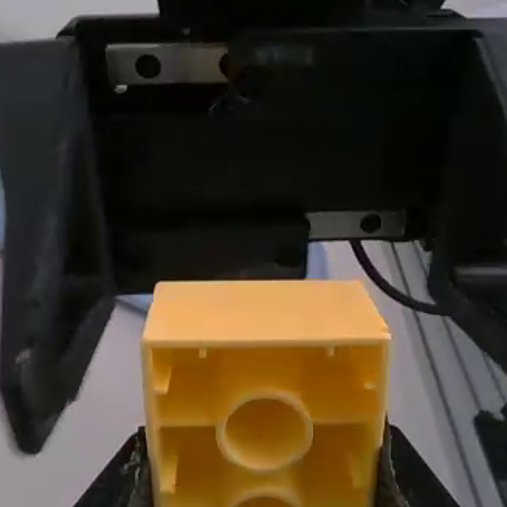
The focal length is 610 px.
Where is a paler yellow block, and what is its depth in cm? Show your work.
Location: (264, 375)
Endpoints: (149, 446), (379, 446)
Apparent size = 379 - 149 = 230 px
True size: about 3.2 cm
Distance = focal length * true size / apparent size = 610 * 3.2 / 230 = 8.5 cm
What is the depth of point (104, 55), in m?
0.140
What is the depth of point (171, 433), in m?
0.086
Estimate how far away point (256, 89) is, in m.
0.139
